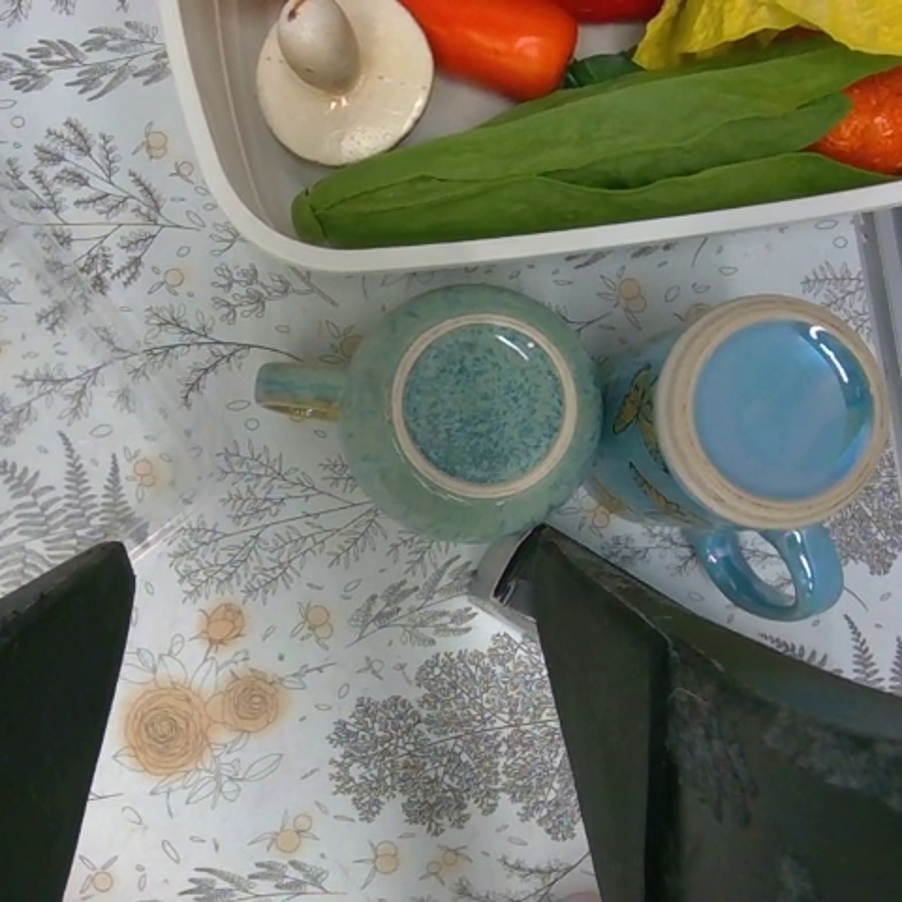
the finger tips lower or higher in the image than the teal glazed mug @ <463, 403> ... lower
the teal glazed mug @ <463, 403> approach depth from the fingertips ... 13.7 centimetres
